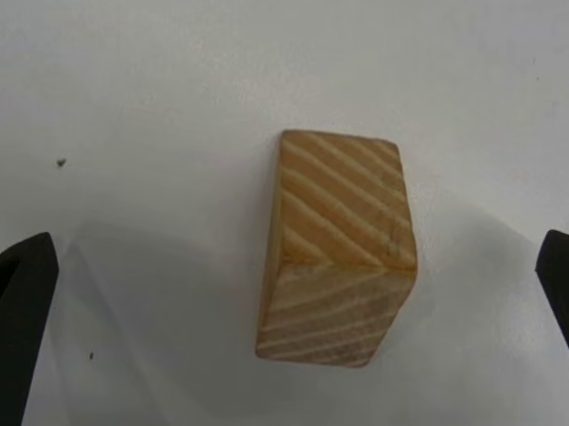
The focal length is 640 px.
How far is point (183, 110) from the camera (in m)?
0.13
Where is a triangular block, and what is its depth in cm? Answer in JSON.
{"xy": [336, 253], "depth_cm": 11.4}
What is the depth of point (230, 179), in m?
0.13
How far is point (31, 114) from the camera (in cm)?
12.7
